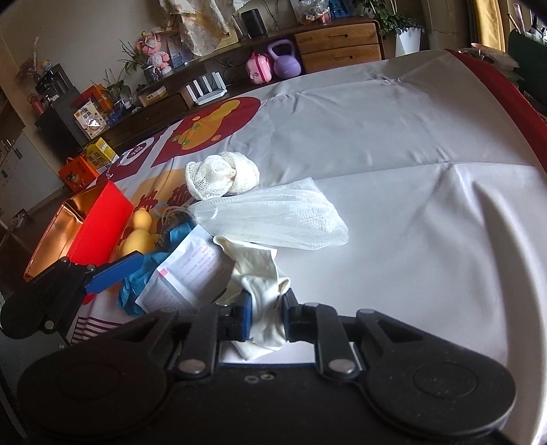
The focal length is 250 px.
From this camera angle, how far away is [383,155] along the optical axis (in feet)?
0.851

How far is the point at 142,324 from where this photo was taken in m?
0.075

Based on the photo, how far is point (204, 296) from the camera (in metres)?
0.184

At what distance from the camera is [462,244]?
0.165 meters

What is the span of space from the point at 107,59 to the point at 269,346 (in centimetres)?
246.7

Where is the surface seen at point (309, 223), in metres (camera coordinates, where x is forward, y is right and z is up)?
(0.192, 0.031, 0.007)

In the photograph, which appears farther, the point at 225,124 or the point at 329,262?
the point at 225,124

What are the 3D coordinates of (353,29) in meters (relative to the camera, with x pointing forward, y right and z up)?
(1.066, 0.494, 1.183)

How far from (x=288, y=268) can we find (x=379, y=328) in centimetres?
13.9

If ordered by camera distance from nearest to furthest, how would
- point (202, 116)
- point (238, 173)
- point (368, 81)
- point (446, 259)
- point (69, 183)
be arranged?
point (446, 259), point (238, 173), point (368, 81), point (202, 116), point (69, 183)

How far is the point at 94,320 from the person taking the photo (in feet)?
0.790

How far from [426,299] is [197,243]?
6.95 inches

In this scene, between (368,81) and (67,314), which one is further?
(368,81)

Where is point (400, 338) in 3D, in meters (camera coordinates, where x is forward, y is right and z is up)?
(0.069, 0.042, -0.034)

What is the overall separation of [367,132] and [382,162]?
67 mm

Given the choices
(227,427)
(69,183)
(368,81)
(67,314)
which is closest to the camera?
(227,427)

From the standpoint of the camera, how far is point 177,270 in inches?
7.25

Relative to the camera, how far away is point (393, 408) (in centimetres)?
3.8

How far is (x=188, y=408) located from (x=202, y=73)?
6.355 feet

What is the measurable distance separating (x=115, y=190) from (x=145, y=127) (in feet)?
5.717

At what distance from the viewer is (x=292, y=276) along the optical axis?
20.4cm

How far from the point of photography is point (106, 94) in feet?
5.605
